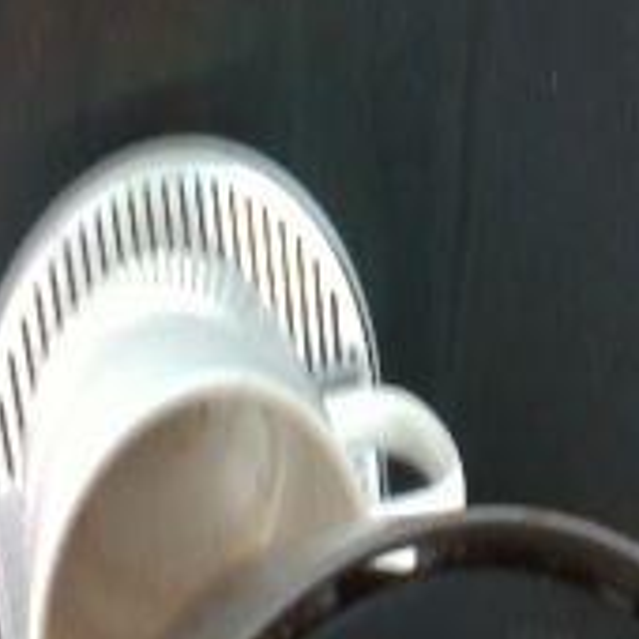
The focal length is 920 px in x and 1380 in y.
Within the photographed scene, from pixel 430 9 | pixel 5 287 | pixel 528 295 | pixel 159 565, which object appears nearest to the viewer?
pixel 5 287

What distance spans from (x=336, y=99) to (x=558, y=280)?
112 mm

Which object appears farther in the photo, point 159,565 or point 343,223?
point 343,223

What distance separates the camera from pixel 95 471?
0.24 m

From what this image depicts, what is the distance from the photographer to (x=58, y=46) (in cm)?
32.0

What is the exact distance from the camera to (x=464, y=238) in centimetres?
37.7

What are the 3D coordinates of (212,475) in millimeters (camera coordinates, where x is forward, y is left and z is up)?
(333, 39, -38)

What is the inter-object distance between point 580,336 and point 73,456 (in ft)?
0.76

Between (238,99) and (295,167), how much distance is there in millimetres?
28

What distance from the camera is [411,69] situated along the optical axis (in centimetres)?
35.8

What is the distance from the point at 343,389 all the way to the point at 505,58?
0.11 meters

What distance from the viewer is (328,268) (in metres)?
0.34

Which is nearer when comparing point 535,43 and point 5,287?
point 5,287

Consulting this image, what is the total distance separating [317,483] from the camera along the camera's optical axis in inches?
11.76

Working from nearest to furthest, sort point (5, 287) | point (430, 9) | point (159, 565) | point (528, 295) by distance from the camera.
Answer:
point (5, 287) → point (159, 565) → point (430, 9) → point (528, 295)

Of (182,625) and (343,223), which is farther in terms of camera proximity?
(343,223)

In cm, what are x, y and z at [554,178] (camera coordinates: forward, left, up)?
(38.4, -9.7, 3.9)

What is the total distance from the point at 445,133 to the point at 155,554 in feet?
0.51

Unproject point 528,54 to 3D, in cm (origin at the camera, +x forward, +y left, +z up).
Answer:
(37.0, -8.3, 7.1)

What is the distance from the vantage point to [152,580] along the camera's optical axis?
13.06 inches

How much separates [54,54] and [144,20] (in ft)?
0.11

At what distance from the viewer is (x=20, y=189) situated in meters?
0.33

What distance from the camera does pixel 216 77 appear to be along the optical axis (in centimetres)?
33.7
